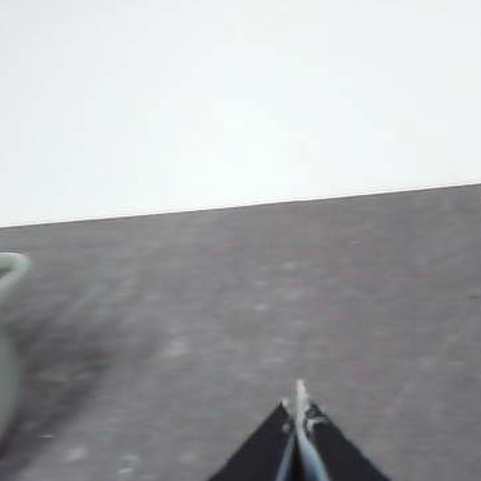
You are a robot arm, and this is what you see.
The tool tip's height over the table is 7 inches.
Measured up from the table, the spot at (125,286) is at 0 inches.
